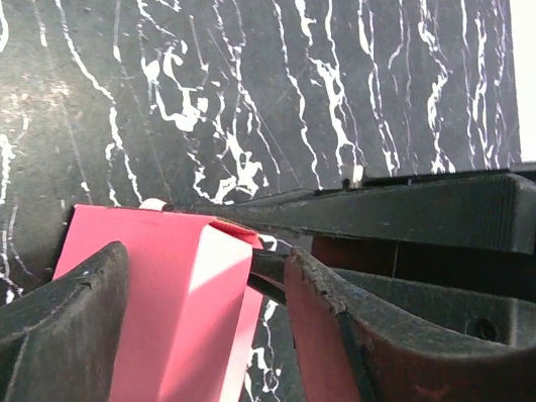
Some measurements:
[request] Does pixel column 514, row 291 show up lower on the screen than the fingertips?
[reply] yes
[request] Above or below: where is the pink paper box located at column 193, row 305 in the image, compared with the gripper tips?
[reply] below
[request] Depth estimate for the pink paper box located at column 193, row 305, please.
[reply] 14 cm
